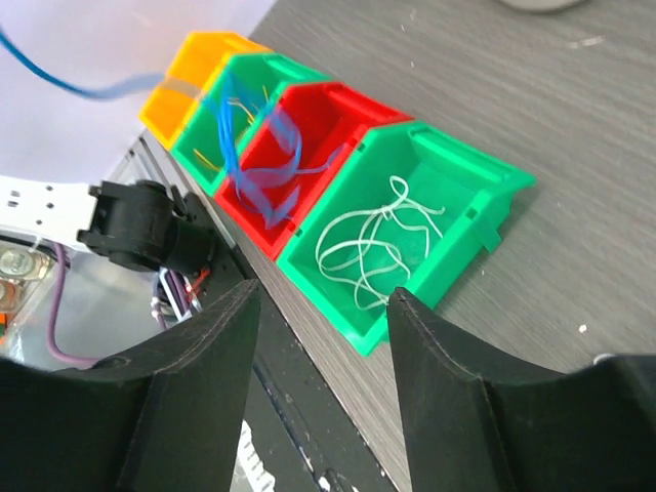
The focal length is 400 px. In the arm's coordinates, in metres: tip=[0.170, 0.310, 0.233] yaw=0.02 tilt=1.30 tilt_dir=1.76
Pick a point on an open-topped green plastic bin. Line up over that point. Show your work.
Open-topped green plastic bin: pixel (447, 174)
Going straight down, the gripper lands at: (468, 352)
Gap right in the picture ≈ 0.004 m
Gap up in the picture ≈ 0.154 m
Picture right, in the arm's axes = (cos(yaw), sin(yaw)) = (cos(0.02), sin(0.02)) = (1.000, 0.020)
Picture up, in the arm's axes = (-sin(yaw), cos(yaw)) = (-0.020, 1.000)
Move = gap right × picture right + gap up × picture up = 0.004 × (1.000, 0.020) + 0.154 × (-0.020, 1.000) = (0.001, 0.154) m
Goal = tip + move = (0.170, 0.310) + (0.001, 0.154) = (0.171, 0.464) m
Distance to move = √(0.001² + 0.154²) = 0.154 m
Lined up before the move (within 0.02 m)? 0.154 ≥ 0.02, so no
